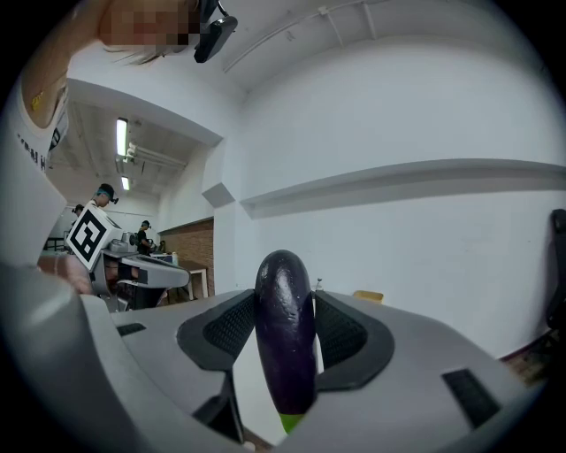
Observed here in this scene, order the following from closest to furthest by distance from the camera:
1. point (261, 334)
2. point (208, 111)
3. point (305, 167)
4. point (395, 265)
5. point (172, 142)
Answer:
1. point (261, 334)
2. point (395, 265)
3. point (305, 167)
4. point (208, 111)
5. point (172, 142)

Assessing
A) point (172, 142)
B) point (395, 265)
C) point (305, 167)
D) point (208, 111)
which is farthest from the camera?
point (172, 142)

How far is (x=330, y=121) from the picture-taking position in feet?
2.43

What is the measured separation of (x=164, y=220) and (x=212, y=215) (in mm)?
3726

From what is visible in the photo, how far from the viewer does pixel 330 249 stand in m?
0.85

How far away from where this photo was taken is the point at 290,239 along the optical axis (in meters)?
1.02

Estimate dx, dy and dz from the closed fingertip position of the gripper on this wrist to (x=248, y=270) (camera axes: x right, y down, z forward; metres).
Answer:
(-0.330, 0.356, 1.061)

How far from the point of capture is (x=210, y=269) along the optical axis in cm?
174.9

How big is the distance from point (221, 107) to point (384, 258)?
203.9 centimetres

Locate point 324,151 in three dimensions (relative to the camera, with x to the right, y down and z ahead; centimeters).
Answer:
(24.7, -46.6, 75.7)

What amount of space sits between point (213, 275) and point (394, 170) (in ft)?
7.20

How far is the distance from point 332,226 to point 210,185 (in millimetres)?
1132

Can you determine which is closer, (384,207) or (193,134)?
(384,207)

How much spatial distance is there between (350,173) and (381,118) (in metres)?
0.42

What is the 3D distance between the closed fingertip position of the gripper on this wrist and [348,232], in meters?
0.79

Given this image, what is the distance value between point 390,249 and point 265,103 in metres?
1.74

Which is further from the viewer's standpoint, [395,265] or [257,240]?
[257,240]

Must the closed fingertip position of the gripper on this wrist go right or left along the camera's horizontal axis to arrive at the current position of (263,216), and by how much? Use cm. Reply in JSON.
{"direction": "left", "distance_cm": 18.0}

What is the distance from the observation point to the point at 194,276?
6.757ft

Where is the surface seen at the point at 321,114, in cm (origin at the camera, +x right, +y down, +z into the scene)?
(26.5, -80.3, 77.9)

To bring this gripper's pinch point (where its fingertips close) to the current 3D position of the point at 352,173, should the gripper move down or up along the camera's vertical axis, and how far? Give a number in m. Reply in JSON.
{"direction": "up", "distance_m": 0.346}

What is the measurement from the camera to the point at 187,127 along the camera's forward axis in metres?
0.94

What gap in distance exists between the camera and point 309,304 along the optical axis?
0.327 feet

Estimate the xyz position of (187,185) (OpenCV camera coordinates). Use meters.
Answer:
(-1.934, -0.809, 2.265)

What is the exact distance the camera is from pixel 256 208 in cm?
125.0

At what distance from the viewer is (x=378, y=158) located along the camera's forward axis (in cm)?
57.7

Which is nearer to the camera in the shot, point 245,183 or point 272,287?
point 272,287
